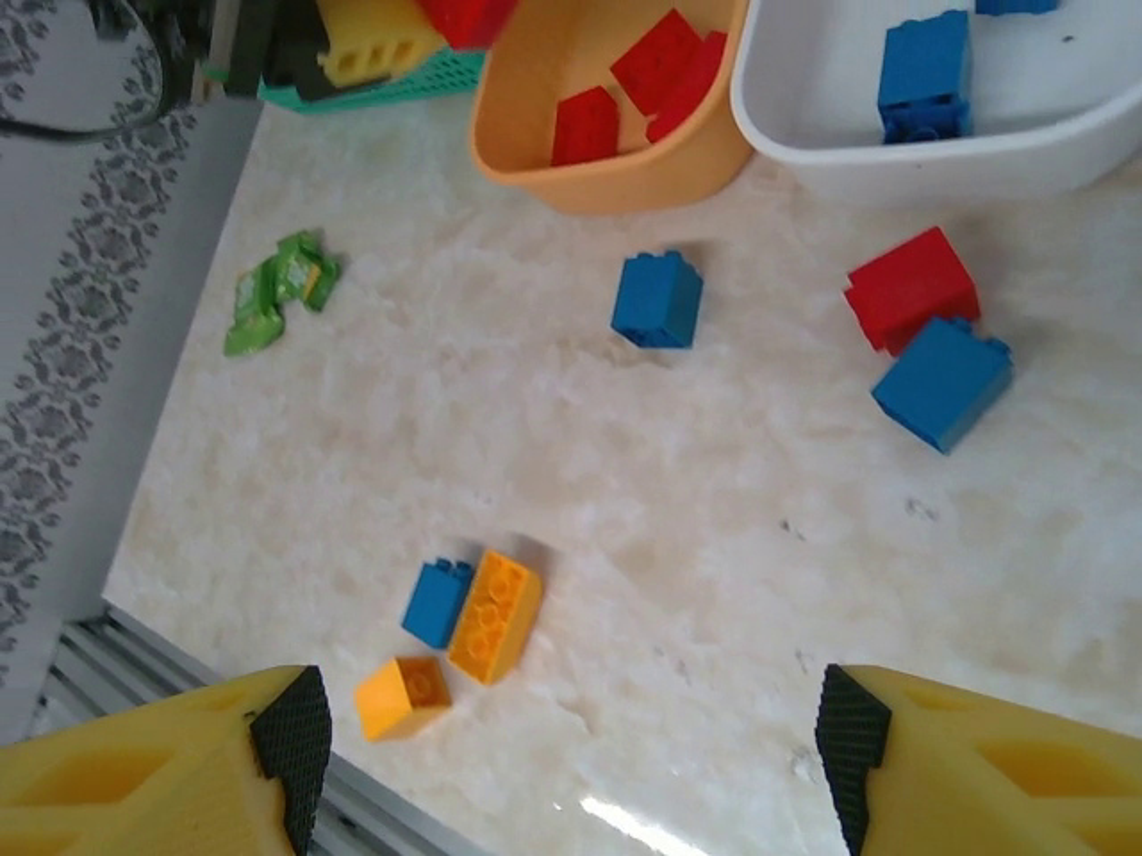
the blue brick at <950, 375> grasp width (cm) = 3.7
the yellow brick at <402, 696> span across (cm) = 4.9
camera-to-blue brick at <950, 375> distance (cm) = 26.1
